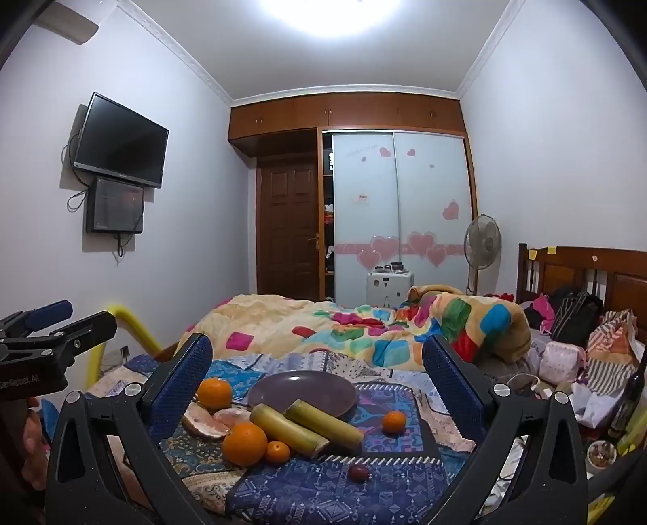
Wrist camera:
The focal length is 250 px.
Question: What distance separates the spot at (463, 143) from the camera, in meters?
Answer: 2.00 m

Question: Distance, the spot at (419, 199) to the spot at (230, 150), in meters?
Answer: 2.07 m

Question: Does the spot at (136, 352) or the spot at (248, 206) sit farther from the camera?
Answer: The spot at (248, 206)

